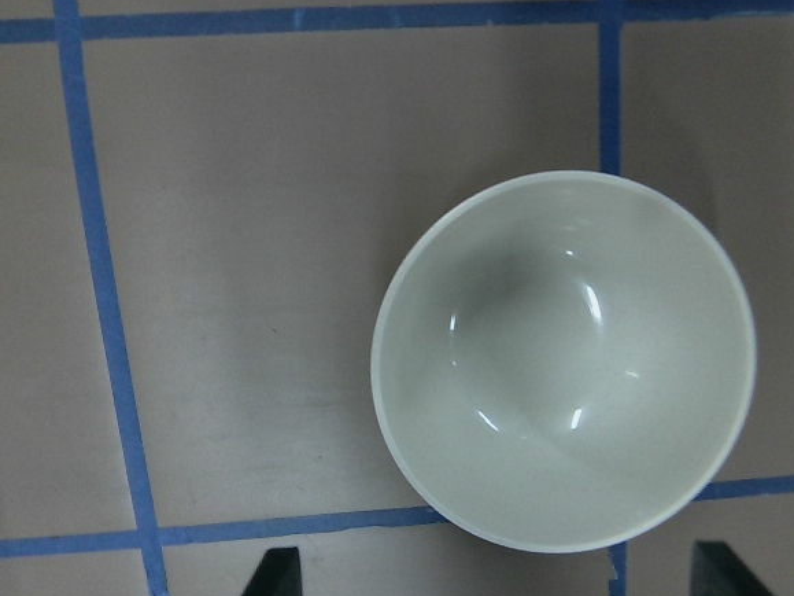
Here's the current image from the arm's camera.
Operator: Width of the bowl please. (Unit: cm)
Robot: Approx. 15.4 centimeters.
